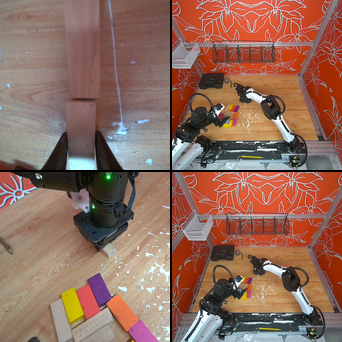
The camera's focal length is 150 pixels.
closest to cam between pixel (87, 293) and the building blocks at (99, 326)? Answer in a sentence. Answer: Of pixel (87, 293) and the building blocks at (99, 326), the one in front from the camera's view is the building blocks at (99, 326).
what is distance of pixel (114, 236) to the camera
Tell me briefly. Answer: Looking through the camera, pixel (114, 236) is about 11.3 in away.
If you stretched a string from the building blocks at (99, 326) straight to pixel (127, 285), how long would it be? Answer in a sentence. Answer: Measured in 3D, the distance from the building blocks at (99, 326) to pixel (127, 285) is 3.7 in.
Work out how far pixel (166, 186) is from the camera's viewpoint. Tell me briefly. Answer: The depth of pixel (166, 186) is 16.6 in.
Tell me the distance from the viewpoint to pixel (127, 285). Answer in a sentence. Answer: The estimated depth of pixel (127, 285) from the camera is 11.8 in.
